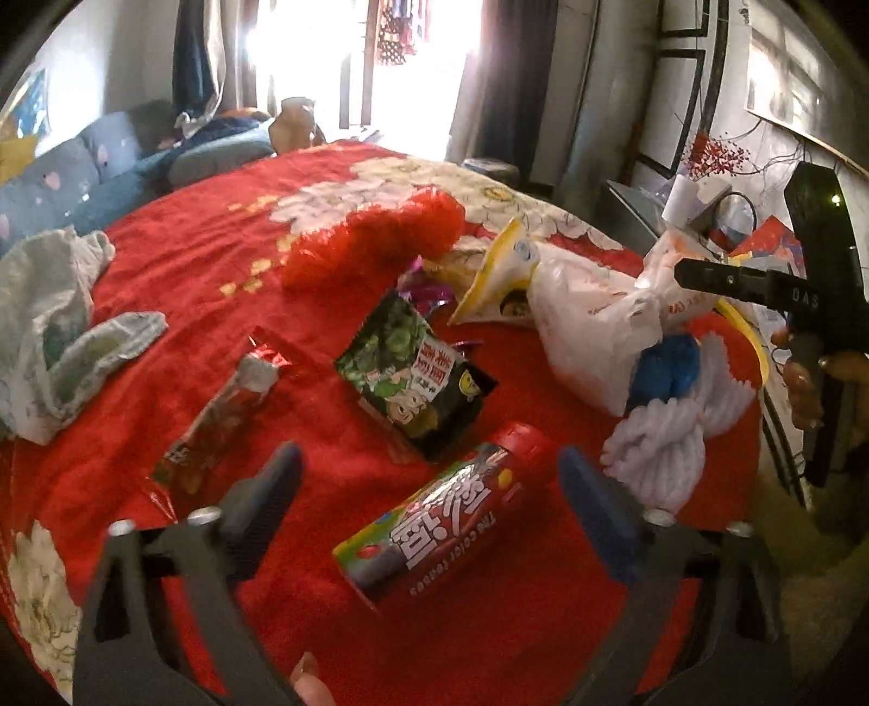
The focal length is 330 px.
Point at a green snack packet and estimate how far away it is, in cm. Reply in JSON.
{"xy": [418, 374], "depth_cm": 14.9}
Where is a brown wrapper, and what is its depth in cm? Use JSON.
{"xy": [217, 429], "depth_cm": 12.5}
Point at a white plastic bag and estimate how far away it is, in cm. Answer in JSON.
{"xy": [592, 321], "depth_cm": 14.1}
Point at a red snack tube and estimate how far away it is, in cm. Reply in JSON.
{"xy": [435, 531], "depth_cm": 9.8}
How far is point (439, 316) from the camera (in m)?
0.21
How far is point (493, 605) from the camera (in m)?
0.10
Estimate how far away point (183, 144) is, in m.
1.31
